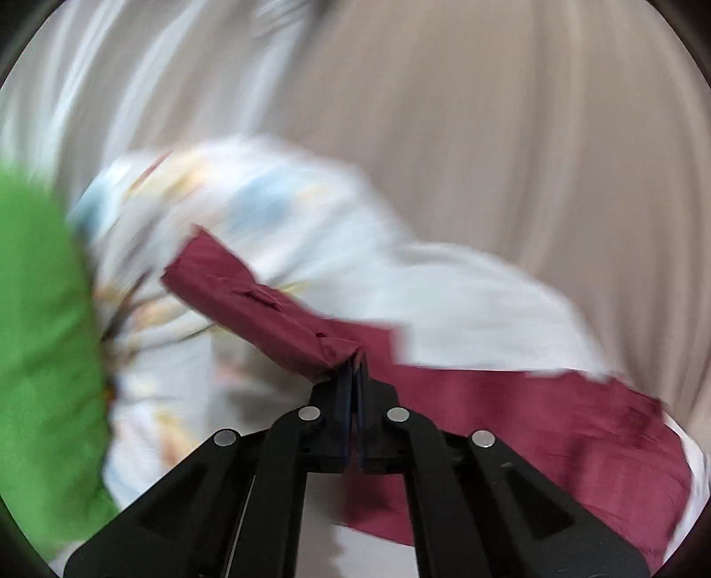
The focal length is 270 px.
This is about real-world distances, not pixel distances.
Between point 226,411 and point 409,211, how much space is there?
36.2 cm

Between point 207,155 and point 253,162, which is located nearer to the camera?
point 207,155

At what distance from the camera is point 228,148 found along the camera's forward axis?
239 millimetres

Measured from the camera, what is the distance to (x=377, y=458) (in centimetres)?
6.4

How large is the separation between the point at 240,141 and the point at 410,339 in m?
0.30

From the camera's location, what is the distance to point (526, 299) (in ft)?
1.03

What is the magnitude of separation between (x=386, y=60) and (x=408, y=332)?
1.235 feet

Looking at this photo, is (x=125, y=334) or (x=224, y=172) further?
(x=224, y=172)

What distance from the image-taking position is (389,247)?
1.295ft

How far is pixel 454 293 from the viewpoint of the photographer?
12.84 inches

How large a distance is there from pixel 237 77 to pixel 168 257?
0.800ft

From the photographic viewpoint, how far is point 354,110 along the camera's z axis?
0.36 m

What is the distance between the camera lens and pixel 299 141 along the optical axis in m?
0.39

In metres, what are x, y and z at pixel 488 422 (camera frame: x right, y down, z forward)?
(0.122, 0.122, 0.210)

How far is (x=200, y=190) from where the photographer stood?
20.5 cm

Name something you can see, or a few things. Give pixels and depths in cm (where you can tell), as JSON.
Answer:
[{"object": "green cloth", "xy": [40, 356]}, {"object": "blanket", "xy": [445, 294], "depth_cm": 32.8}]

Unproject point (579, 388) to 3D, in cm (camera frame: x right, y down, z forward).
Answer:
(29.2, 12.9, 25.2)

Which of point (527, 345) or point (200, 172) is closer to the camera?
point (200, 172)
